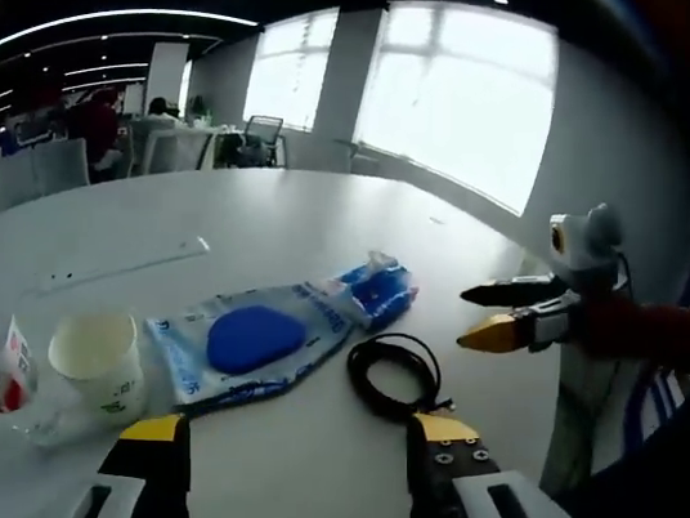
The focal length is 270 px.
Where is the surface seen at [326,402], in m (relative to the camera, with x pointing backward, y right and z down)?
(-0.235, -0.016, 0.136)

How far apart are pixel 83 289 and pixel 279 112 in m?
3.950

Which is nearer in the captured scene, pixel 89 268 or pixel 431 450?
pixel 431 450

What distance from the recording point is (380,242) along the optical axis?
0.575 m

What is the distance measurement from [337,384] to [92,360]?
0.754 ft

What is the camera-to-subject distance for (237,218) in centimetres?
53.3

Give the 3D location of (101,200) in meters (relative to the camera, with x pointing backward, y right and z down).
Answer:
(-0.515, -0.655, -0.189)

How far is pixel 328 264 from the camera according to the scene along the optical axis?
45.0cm

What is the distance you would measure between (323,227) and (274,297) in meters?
0.272

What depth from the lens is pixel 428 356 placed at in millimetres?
323

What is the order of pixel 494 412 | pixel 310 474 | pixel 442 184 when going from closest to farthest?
1. pixel 310 474
2. pixel 494 412
3. pixel 442 184

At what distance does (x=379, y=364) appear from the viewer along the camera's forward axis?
294 mm

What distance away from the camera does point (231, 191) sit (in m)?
0.674

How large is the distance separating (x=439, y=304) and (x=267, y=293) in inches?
10.84

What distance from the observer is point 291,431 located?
0.201m

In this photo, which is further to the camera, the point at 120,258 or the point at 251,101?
the point at 251,101

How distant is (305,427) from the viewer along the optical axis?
208 mm

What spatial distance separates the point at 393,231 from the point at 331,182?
387 mm

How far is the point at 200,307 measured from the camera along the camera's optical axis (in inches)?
11.24

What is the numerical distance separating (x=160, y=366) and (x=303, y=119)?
11.954 feet

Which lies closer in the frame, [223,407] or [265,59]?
[223,407]

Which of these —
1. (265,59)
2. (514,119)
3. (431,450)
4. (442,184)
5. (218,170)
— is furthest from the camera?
(265,59)

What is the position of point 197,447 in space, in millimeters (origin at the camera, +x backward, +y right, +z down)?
(-161, -119, 154)
